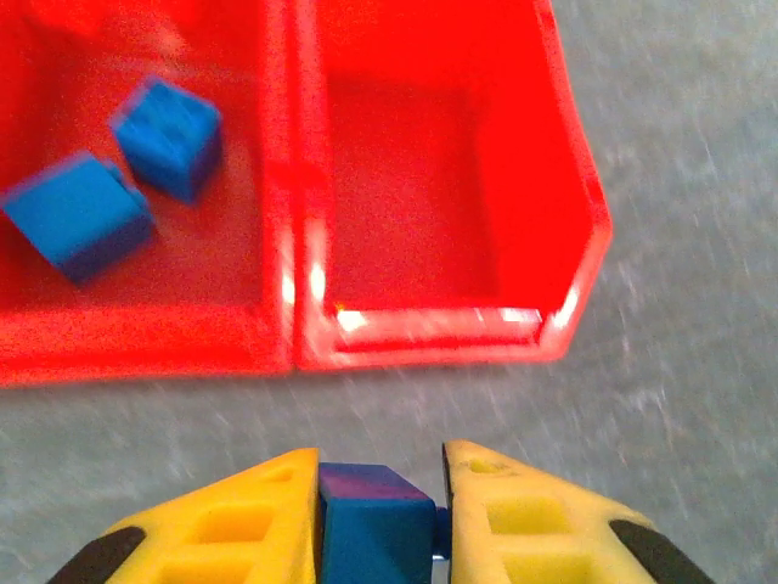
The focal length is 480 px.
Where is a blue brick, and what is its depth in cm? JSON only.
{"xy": [77, 212], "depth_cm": 18.3}
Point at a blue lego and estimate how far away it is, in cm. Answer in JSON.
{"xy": [165, 128], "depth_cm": 19.6}
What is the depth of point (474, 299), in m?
0.247
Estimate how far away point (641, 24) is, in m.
0.359
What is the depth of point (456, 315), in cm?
19.4
